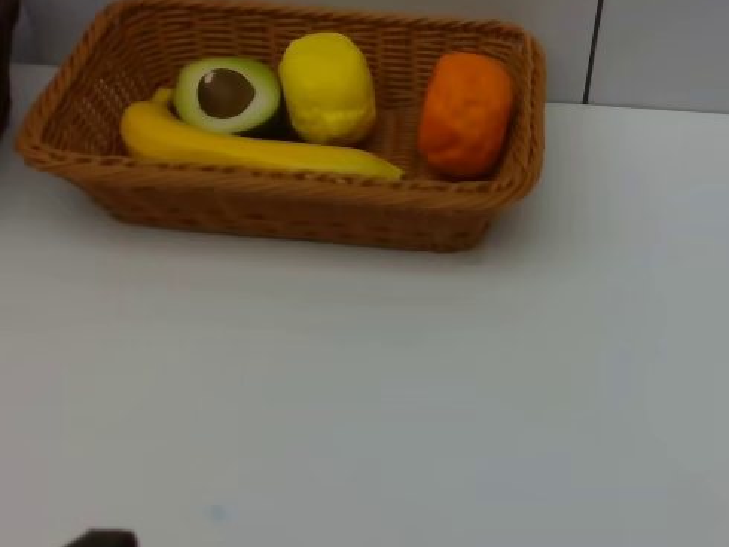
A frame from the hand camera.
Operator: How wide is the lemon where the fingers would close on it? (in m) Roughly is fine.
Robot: 0.05 metres
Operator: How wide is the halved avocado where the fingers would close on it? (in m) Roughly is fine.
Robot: 0.07 metres
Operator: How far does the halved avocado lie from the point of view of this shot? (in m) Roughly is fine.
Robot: 0.56 metres
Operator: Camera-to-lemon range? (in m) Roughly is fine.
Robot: 0.55 metres
